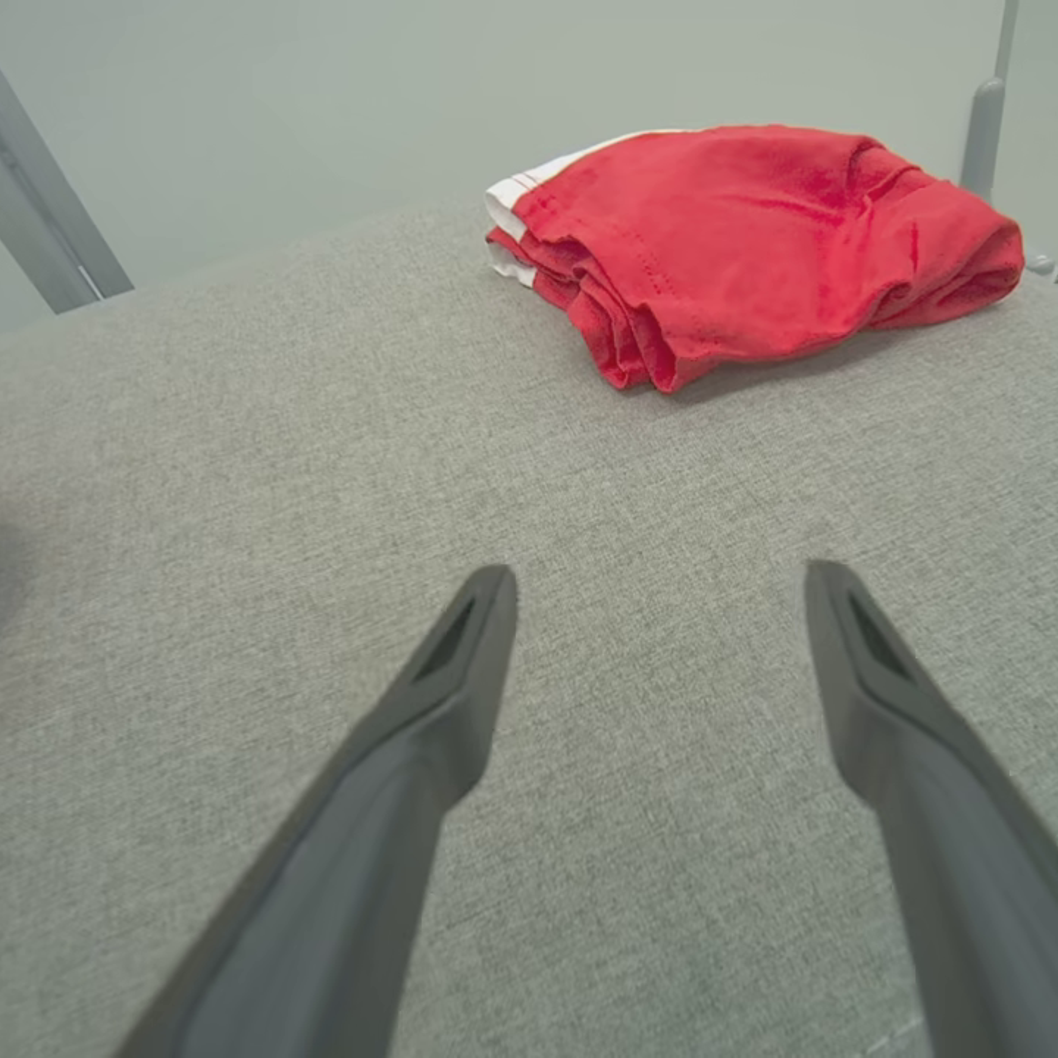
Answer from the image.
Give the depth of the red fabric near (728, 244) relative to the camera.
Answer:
9.8 inches
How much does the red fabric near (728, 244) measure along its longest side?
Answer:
6.5 inches
